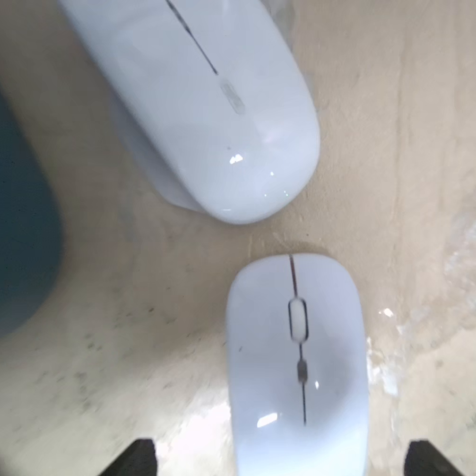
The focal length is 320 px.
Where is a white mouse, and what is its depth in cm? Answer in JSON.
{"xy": [294, 310], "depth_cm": 12.5}
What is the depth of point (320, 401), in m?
0.125
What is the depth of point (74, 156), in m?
0.114
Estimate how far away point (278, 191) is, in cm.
10.1
